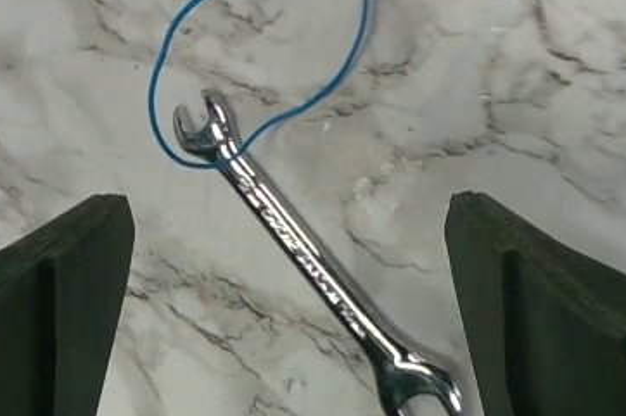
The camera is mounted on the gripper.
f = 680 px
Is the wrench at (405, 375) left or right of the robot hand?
right
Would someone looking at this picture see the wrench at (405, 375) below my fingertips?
yes
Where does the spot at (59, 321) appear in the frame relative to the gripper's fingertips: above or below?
below
